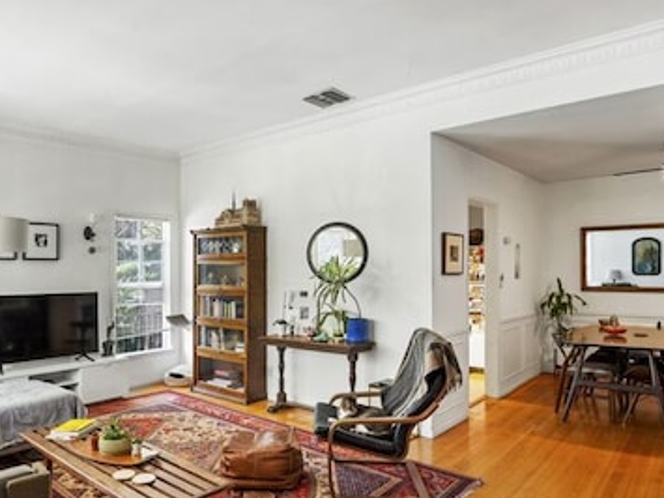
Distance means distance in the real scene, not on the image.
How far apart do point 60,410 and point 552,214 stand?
6379 millimetres

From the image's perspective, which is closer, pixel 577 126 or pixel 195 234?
pixel 577 126

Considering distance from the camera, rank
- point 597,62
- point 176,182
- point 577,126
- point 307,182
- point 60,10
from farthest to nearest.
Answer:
point 176,182 > point 307,182 > point 577,126 > point 597,62 > point 60,10

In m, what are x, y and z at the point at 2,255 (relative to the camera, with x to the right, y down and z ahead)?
(-3.20, 0.06, 4.60)

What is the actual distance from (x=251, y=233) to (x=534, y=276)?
12.4 feet

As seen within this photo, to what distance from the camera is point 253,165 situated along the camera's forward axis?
222 inches

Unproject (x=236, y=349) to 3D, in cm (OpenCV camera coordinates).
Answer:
(-107, 110, 546)

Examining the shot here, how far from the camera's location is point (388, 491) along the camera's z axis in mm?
3266

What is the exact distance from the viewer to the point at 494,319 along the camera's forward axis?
18.8ft

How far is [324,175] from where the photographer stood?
5.07 meters

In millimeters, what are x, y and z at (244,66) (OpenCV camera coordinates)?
(-660, -1315, 3709)

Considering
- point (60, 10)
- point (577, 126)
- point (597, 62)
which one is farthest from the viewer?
point (577, 126)

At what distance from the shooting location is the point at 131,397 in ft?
17.3

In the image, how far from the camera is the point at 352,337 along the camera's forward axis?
464 cm

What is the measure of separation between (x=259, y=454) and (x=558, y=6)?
3115 millimetres

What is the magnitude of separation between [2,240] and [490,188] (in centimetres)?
466

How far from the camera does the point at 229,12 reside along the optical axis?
2.92m

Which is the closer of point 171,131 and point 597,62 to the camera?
point 597,62

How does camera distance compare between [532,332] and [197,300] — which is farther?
[532,332]

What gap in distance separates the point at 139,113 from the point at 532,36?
128 inches

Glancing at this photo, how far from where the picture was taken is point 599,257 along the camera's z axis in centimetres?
695

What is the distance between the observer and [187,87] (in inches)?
160

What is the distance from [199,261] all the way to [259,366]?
140 cm
